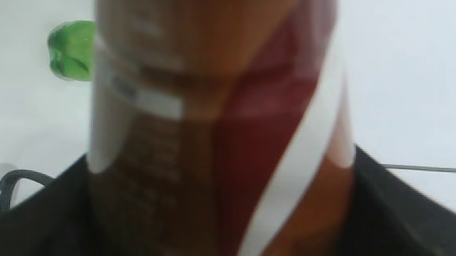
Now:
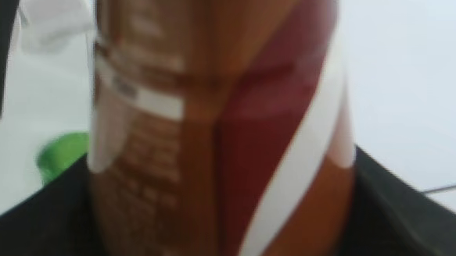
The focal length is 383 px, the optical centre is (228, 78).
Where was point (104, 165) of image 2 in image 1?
on the gripper
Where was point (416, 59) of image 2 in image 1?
[448, 36]
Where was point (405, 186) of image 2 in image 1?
on the gripper
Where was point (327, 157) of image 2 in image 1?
on the gripper
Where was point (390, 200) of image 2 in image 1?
on the gripper
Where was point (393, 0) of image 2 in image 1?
out of view
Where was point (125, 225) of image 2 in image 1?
on the gripper
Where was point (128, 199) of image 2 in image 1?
on the gripper
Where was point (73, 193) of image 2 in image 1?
on the gripper
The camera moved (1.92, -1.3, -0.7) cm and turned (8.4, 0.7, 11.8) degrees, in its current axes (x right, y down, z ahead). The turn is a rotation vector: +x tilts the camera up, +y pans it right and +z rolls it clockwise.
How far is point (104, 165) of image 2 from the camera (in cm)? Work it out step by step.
Same point in image 1: it moves with the camera, so can't triangulate
Estimated depth ≈ 7.4 cm
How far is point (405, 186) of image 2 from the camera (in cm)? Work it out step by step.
Same point in image 1: it moves with the camera, so can't triangulate
Estimated depth ≈ 8.5 cm
